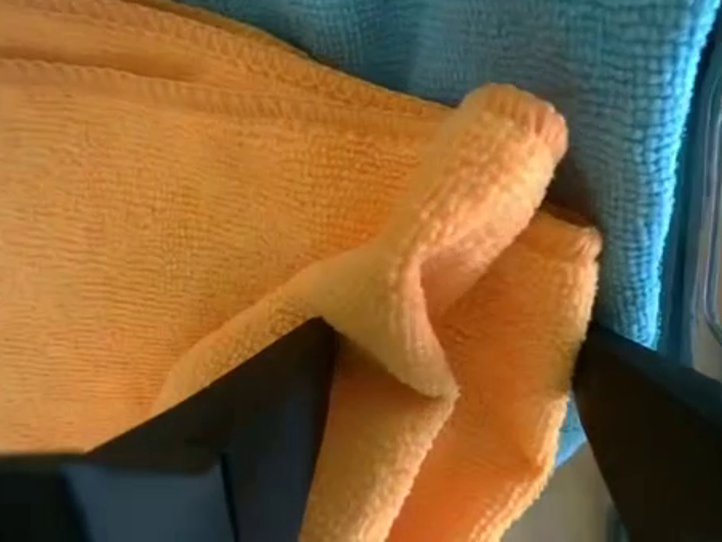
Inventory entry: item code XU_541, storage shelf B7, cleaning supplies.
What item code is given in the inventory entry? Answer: The item code is XU_541.
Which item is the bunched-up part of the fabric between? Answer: The black gripper fingers
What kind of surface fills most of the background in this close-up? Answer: Soft, textured cloth fills most of the background.
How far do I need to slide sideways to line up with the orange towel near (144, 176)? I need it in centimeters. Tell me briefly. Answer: It comes to 7.4 cm left.
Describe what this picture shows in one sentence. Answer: A close-up shows orange cloth bunched up between two black gripper fingers, with a blue cloth behind it.
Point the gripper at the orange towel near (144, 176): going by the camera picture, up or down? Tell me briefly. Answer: Should be up.
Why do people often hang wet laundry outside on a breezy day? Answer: Moving air helps the water evaporate, so the laundry dries faster.
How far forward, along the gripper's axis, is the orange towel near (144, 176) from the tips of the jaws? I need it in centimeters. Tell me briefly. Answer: About 2.6 cm, forward only.
